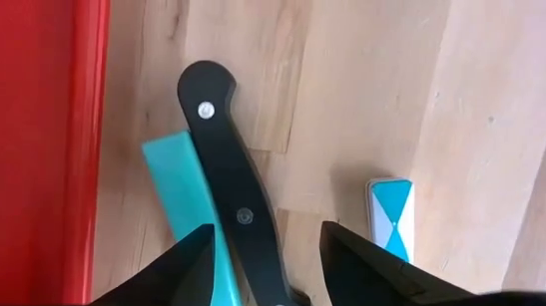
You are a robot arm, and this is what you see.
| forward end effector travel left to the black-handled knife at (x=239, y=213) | 9 millimeters |
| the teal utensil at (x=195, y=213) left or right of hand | Left |
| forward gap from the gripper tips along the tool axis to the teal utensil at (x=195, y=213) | 9 millimeters |
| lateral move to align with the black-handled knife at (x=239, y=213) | 9 millimeters left |
